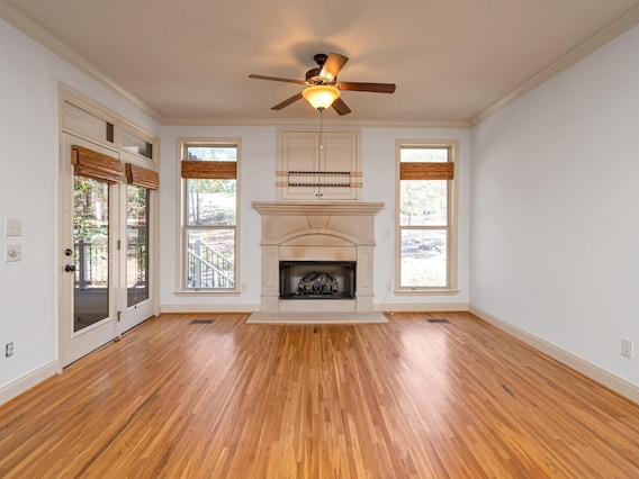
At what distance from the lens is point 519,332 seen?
153 inches

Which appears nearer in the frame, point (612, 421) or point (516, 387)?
point (612, 421)

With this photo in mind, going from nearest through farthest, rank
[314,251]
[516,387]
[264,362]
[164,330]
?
[516,387], [264,362], [164,330], [314,251]

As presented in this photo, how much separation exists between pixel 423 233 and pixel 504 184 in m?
1.39

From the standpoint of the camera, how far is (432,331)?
4.25 meters

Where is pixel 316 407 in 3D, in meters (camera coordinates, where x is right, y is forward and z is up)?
(-0.02, 2.38, -1.19)

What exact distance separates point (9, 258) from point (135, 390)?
53.8 inches

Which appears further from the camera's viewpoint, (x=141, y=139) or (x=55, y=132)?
(x=141, y=139)

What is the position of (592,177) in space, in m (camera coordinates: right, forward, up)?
(2.39, 2.92, 0.55)

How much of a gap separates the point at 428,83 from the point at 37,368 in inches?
183

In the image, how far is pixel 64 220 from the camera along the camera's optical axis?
10.1 feet

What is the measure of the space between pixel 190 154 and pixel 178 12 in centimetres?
284

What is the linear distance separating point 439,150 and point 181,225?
4196 mm

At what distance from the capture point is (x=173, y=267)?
5.13 metres

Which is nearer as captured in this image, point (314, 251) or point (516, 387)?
point (516, 387)

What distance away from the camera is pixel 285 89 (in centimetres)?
396

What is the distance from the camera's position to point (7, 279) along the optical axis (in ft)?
8.23

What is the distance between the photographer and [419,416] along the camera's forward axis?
7.44 ft

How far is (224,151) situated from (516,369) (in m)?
4.71

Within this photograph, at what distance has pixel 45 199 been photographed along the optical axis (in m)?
2.87

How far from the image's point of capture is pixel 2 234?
2.47 m

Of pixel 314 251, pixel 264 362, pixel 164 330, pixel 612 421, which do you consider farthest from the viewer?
pixel 314 251

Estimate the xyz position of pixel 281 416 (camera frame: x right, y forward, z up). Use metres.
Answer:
(-0.25, 2.27, -1.20)
